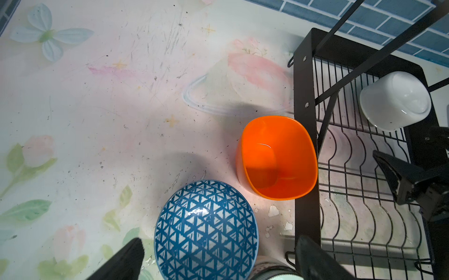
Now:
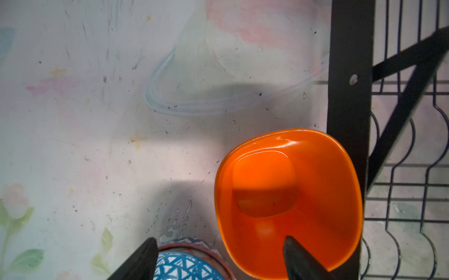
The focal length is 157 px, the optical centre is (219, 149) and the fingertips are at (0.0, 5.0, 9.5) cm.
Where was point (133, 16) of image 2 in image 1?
[183, 51]
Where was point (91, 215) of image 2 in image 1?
[116, 172]
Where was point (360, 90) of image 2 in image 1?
[310, 110]
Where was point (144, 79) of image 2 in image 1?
[184, 85]
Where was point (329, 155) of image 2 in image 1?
[297, 133]
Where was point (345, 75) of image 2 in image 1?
[302, 104]
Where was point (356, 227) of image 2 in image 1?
[315, 174]
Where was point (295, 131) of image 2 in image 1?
[277, 118]
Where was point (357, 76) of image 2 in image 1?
[308, 103]
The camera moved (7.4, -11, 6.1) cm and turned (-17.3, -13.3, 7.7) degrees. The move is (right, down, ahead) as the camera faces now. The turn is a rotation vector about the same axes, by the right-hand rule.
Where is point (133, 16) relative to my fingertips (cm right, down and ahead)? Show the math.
In image 1: (183, 51)
Lens distortion: small
Corrected for the turn = (183, 51) rotated by (17.3, 13.3, -7.7) degrees = (196, -21)
Disparity in x = 196 - 133 = 63 px
Pixels from centre = 196 - 219 = -23 px
Depth = (focal length * move right - pixels from centre * move ahead) / disparity = (157 * 7.4 - (-23) * 6.1) / 63 = (1161.8 - (-140.3)) / 63 = 1302.1 / 63 = 20.7 cm
Right of the camera ≈ -11.3 cm
Down from the camera ≈ -16.5 cm
Offset = (right, down, depth) - fingertips = (-11.3, -16.5, 20.7) - (0.0, 5.0, 9.5) = (-11.3, -21.5, 11.2) cm
Between the fingers? no
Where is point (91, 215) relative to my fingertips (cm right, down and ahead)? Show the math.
In image 1: (116, 172)
Lens distortion: small
Corrected for the turn = (116, 172) rotated by (17.3, 13.3, -7.7) degrees = (163, 134)
Disparity in y = 134 - 215 = -81 px
Pixels from centre = 134 - 149 = -15 px
Depth = (focal length * move down - pixels from centre * move ahead) / disparity = (157 * (-11) - (-15) * 6.1) / (-81) = (-1727 - (-91.5)) / (-81) = -1635.5 / (-81) = 20.2 cm
Right of the camera ≈ -16.4 cm
Down from the camera ≈ 7.9 cm
Offset = (right, down, depth) - fingertips = (-16.4, 7.9, 20.2) - (0.0, 5.0, 9.5) = (-16.4, 2.9, 10.7) cm
Between the fingers? no
